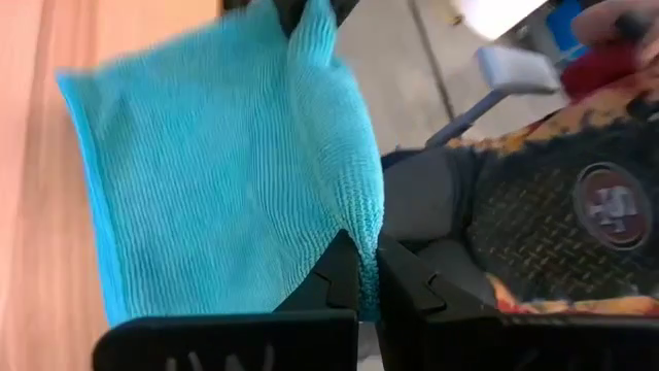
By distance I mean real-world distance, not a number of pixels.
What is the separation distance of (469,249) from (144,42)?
65.6 cm

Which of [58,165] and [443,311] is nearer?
[443,311]

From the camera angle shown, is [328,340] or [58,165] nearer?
[328,340]

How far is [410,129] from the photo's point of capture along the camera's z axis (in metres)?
1.81

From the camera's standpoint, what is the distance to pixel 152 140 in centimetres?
16.9

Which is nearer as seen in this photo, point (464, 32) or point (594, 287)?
point (594, 287)

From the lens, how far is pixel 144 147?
167 millimetres

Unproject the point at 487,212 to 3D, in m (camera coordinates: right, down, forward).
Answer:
(0.313, 0.047, 0.670)

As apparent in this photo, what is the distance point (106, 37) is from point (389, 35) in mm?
2099

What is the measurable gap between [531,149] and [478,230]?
19.0cm

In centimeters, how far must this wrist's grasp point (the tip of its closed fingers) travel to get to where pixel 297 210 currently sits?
4.5

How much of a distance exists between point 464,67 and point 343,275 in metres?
2.78

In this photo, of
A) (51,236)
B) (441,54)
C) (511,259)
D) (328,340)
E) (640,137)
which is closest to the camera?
(328,340)

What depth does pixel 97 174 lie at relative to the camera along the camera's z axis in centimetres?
15.5

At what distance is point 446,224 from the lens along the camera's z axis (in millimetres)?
689

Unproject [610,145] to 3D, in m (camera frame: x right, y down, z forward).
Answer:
(0.448, -0.070, 0.532)

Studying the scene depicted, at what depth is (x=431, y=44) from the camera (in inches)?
91.02

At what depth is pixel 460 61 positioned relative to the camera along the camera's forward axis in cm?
248.2

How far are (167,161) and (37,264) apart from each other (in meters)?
0.07

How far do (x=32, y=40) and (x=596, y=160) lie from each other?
2.298 ft

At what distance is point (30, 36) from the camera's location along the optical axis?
6.31 inches

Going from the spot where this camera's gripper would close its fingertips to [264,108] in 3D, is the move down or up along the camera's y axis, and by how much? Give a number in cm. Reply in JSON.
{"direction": "up", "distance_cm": 5.9}

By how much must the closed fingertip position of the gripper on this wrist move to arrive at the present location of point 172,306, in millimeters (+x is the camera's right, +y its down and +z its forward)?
(-83, 34, 41)

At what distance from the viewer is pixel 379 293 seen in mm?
86

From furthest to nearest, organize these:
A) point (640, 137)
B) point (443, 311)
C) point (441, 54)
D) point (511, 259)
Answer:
point (441, 54)
point (511, 259)
point (640, 137)
point (443, 311)

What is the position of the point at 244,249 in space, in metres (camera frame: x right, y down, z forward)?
(-0.041, 0.028, 0.155)

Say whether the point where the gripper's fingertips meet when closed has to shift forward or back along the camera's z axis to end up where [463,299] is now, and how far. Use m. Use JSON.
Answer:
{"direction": "back", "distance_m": 0.048}
